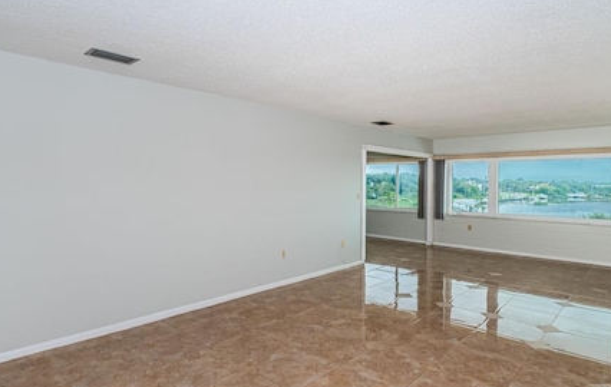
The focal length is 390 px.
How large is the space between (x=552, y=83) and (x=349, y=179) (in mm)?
3006

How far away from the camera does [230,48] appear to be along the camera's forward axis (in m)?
2.92

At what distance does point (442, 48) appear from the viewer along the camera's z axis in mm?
2945

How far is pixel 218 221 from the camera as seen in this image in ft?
14.4

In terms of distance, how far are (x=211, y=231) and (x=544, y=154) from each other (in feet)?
19.5

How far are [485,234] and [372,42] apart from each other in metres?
6.08

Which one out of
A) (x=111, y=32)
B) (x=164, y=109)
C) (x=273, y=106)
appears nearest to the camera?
(x=111, y=32)

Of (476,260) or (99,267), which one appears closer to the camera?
(99,267)

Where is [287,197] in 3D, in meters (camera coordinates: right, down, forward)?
(-0.25, 0.07, 5.23)

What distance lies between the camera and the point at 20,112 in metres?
3.03

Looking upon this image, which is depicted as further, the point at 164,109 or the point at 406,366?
the point at 164,109

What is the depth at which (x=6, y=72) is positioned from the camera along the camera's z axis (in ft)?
9.78

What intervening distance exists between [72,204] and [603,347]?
4584 millimetres

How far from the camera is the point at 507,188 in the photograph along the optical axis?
7.67 m

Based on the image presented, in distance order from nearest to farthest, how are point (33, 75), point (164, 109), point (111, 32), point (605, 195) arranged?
point (111, 32) → point (33, 75) → point (164, 109) → point (605, 195)

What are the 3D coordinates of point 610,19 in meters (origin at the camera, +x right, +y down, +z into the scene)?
(1.79, -1.01, 2.47)

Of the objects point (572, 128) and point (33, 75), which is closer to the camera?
point (33, 75)

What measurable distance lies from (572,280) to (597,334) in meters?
2.33

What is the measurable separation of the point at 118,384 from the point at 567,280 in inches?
227

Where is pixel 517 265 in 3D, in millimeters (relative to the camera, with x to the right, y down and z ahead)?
(3460, 1210, 6434)

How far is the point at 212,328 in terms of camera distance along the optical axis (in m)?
3.58

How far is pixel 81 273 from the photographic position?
10.9 ft

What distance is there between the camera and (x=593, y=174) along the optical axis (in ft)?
22.1
